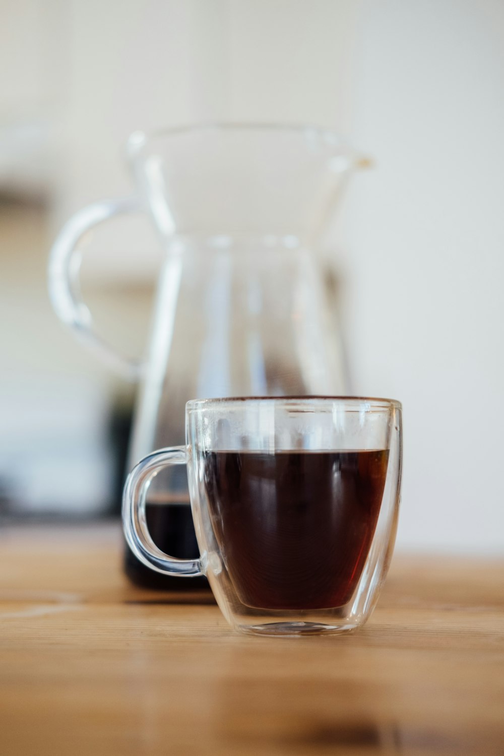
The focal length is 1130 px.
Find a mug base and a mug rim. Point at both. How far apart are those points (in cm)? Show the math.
Mug base: at (295, 629), depth ≈ 44.7 cm
Mug rim: at (296, 400), depth ≈ 44.4 cm
Offset across the image ≈ 9.0 cm
Depth offset = 44.7 - 44.4 = 0.3 cm
Distance = √(offset across the image² + depth offset²) = √(9.0² + 0.3²) = 9.0 cm
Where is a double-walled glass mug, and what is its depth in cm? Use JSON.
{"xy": [284, 508], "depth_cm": 44.3}
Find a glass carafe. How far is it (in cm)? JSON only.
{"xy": [219, 287], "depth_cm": 57.0}
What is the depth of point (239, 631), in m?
0.455
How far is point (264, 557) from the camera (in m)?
0.445
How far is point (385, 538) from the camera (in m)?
0.464
